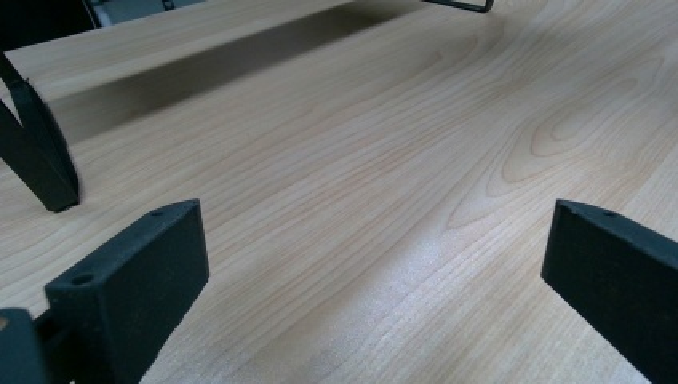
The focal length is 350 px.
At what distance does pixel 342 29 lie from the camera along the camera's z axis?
276 mm

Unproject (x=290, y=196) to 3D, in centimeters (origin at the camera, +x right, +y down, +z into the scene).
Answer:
(-1.9, 0.2, 13.9)

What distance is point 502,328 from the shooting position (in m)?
0.097

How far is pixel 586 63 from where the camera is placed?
21.5cm

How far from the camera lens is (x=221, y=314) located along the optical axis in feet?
0.341

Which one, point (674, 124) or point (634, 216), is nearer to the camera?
point (634, 216)

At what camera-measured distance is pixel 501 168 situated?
14.6cm

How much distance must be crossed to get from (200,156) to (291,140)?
0.043 m

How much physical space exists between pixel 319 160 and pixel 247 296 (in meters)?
0.069

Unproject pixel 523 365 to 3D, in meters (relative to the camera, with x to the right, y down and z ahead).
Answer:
(0.049, 0.045, 0.089)

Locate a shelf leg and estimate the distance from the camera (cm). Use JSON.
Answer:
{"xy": [35, 152], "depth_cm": 12.7}

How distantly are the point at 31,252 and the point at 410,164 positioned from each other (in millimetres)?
149

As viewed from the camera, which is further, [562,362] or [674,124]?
[674,124]

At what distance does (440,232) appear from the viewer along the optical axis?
0.122 meters

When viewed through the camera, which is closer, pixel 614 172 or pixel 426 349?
pixel 426 349

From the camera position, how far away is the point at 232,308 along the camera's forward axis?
10.5cm

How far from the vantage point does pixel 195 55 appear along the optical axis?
0.251 m

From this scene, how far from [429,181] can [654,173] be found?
3.60 inches
